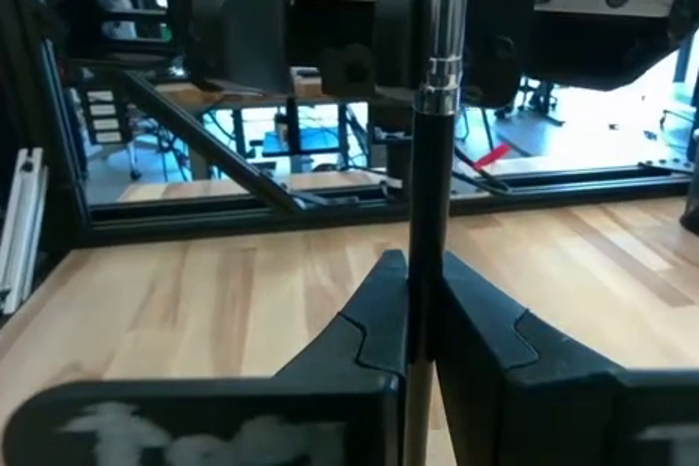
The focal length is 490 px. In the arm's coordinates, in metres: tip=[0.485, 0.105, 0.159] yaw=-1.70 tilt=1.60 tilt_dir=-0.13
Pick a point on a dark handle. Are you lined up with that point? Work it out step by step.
Dark handle: pixel (426, 227)
Going straight down, the gripper lands: below the image
Gap right in the image ~ -0.001 m
Gap up in the image ~ -0.015 m (measured parallel to the ground, though from here the point appears above the landing spot)
Image right, in the arm's axes = (cos(yaw), sin(yaw)) = (cos(-1.70), sin(-1.70)) = (-0.129, -0.992)
Image up, in the arm's axes = (-sin(yaw), cos(yaw)) = (0.992, -0.129)
Move = gap right * image right + gap up * image up = -0.001 * (-0.129, -0.992) + (-0.015) * (0.992, -0.129) = (-0.015, 0.003) m
Target = tip + move = (0.485, 0.105) + (-0.015, 0.003) = (0.470, 0.108) m
Distance to move = sqrt((-0.015)**2 + 0.003**2) = 0.015 m
Lined up (within 0.02 m)? 0.015 < 0.02, so yes
